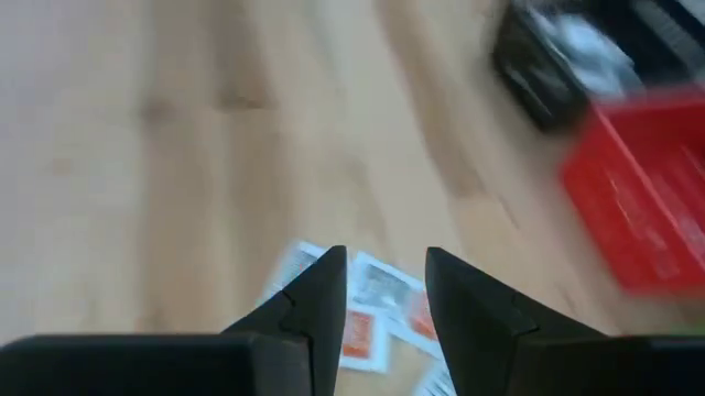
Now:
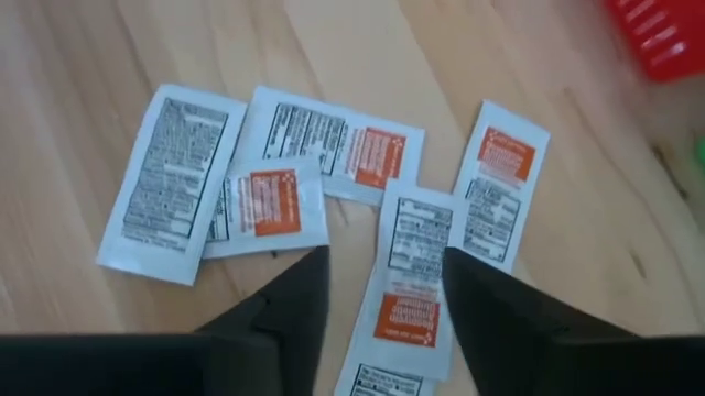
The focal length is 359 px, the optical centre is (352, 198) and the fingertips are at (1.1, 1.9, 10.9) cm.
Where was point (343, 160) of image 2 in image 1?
[405, 312]
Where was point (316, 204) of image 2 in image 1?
[383, 340]
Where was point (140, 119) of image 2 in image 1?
[280, 261]
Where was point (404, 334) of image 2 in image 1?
out of view
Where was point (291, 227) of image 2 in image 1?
[363, 354]
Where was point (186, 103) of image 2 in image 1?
[311, 255]
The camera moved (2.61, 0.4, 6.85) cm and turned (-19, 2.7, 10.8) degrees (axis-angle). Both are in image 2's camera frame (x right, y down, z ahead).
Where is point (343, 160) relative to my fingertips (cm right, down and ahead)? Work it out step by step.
Same point in image 1: (405, 312)
Lens distortion: small
Corrected for the turn = (405, 312) rotated by (19, -2.7, -10.8) degrees = (394, 180)
Parallax in x = 394 - 343 = 51 px
Pixels from centre = 394 - 352 = 42 px
Depth = (focal length · move right - pixels from centre · move ahead) / parallax = (359 · 2.61 - 42 · 6.85) / 51 = (936.99 - 287.7) / 51 = 649.29 / 51 = 12.7 cm
Right of the camera = (x - centre x) · depth / focal length = (343 - 352) · 12.7 / 359 = -0.3 cm
Down from the camera = (y - centre y) · depth / focal length = (160 - 198) · 12.7 / 359 = -1.3 cm
Offset = (right, down, depth) - fingertips = (-0.3, -1.3, 12.7) - (1.1, 1.9, 10.9) = (-1.4, -3.2, 1.8) cm
Between the fingers? no
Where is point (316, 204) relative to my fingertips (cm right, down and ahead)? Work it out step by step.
Same point in image 1: (383, 340)
Lens distortion: small
Corrected for the turn = (383, 340) rotated by (19, -2.7, -10.8) degrees = (378, 208)
Parallax in x = 378 - 316 = 62 px
Pixels from centre = 378 - 352 = 26 px
Depth = (focal length · move right - pixels from centre · move ahead) / parallax = (359 · 2.61 - 26 · 6.85) / 62 = (936.99 - 178.1) / 62 = 758.89 / 62 = 12.2 cm
Right of the camera = (x - centre x) · depth / focal length = (316 - 352) · 12.2 / 359 = -1.2 cm
Down from the camera = (y - centre y) · depth / focal length = (204 - 198) · 12.2 / 359 = 0.2 cm
Offset = (right, down, depth) - fingertips = (-1.2, 0.2, 12.2) - (1.1, 1.9, 10.9) = (-2.3, -1.7, 1.3) cm
Between the fingers? no
